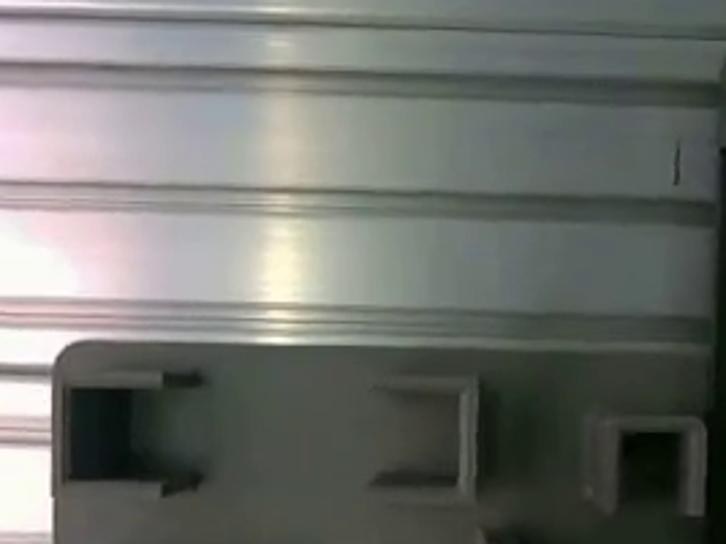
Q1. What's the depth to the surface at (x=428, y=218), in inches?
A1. 14.4 in.

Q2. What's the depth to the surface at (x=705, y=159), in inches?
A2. 14.1 in.

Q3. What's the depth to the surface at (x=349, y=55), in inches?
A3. 14.7 in.

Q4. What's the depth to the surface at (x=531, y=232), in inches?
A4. 14.3 in.

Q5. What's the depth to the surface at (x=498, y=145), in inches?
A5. 14.4 in.

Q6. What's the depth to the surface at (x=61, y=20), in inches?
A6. 15.2 in.

